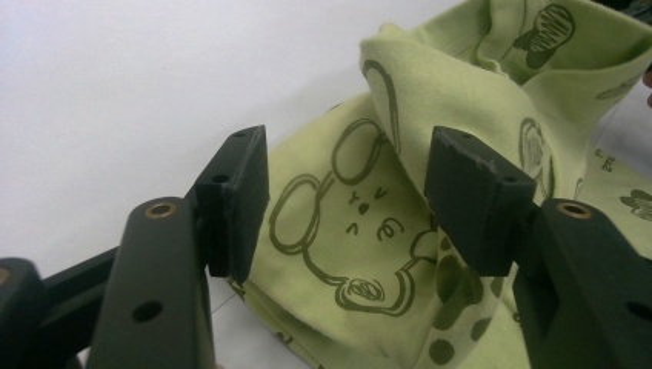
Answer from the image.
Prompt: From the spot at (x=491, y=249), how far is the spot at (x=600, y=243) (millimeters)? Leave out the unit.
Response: 23

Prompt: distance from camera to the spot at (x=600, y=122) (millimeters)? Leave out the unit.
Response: 285

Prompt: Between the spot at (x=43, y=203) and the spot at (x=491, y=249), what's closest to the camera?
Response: spot at (x=491, y=249)

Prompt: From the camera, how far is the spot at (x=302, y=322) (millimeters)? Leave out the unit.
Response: 138

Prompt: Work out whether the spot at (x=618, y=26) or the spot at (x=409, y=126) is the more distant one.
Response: spot at (x=618, y=26)

